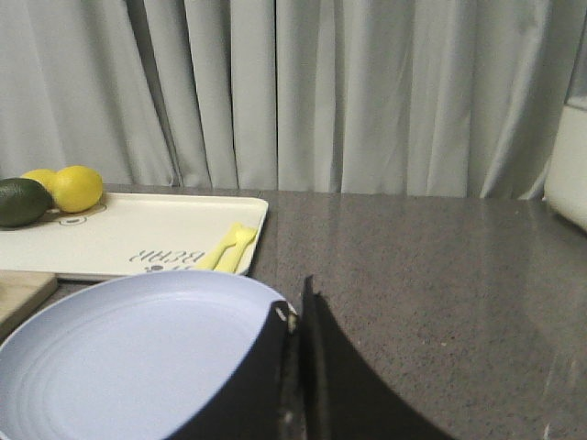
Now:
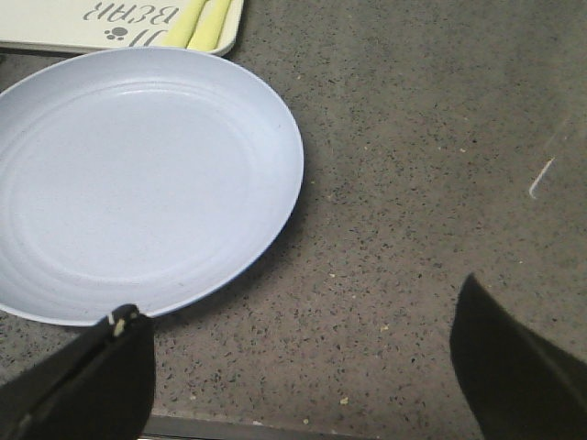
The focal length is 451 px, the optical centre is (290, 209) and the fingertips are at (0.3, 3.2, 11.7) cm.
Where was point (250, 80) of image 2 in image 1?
[261, 289]
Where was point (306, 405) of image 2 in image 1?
out of view
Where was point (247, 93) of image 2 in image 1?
[257, 299]
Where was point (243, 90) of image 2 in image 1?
[254, 297]
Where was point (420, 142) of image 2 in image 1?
[406, 338]
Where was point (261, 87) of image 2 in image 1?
[270, 293]
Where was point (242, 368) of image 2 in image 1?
out of view
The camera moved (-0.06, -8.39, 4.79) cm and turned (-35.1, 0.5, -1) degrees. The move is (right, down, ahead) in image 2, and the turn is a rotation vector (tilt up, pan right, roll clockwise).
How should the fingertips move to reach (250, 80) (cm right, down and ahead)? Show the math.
Same point in image 1: (261, 289)
Lens distortion: small
Without the rotation = (261, 289) rotated by (35.1, -0.5, 1) degrees = (255, -2)
Shift in y = -2 - 80 = -82 px
Pixels from centre = -2 - 209 = -211 px
Depth = (focal length * move down - pixels from centre * move ahead) / shift = (451 * (-8.39) - (-211) * 4.79) / (-82) = (-3783.89 - (-1010.69)) / (-82) = -2773.2 / (-82) = 33.8 cm
Right of the camera = (x - centre x) * depth / focal length = (250 - 290) * 33.8 / 451 = -3.0 cm
Down from the camera = (y - centre y) * depth / focal length = (80 - 209) * 33.8 / 451 = -9.7 cm
From the fingertips = (right, down, depth) - fingertips = (-3.0, -9.7, 33.8) - (0.3, 3.2, 11.7) = (-3.3, -12.9, 22.1) cm
Between the fingers? no
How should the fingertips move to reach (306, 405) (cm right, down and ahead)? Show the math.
Same point in image 1: out of view, so can't triangulate
Depth by eye: about 23.6 cm
Right of the camera = (x - centre x) * depth / focal length = (306 - 290) * 23.6 / 451 = 0.8 cm
Down from the camera = (y - centre y) * depth / focal length = (405 - 209) * 23.6 / 451 = 10.3 cm
From the fingertips = (right, down, depth) - fingertips = (0.8, 10.3, 23.6) - (0.3, 3.2, 11.7) = (0.5, 7.1, 11.9) cm
Between the fingers? no
